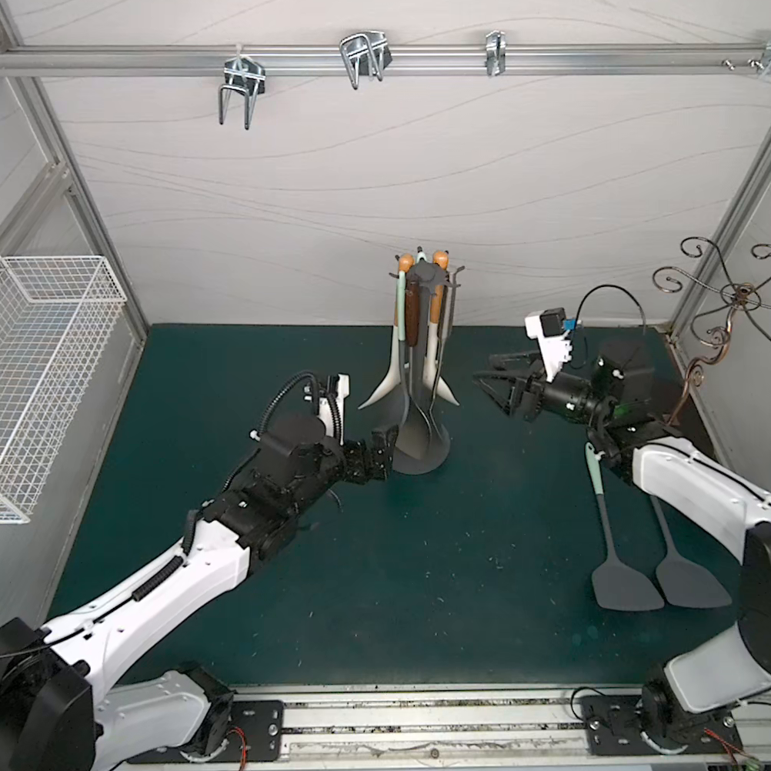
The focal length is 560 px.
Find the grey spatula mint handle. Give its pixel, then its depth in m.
(617, 587), 0.852 m
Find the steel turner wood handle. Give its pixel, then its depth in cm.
(418, 276), 73.7 cm
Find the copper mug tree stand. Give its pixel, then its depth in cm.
(722, 314), 86.2 cm
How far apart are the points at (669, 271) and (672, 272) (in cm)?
1.3
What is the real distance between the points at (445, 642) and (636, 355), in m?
0.499
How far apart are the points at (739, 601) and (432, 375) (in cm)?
53.1
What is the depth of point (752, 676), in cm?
52.2
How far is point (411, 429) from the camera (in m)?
0.902
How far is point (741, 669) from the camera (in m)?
0.536
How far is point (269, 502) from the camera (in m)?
0.624
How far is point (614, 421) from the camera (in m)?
0.693
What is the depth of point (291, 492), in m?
0.603
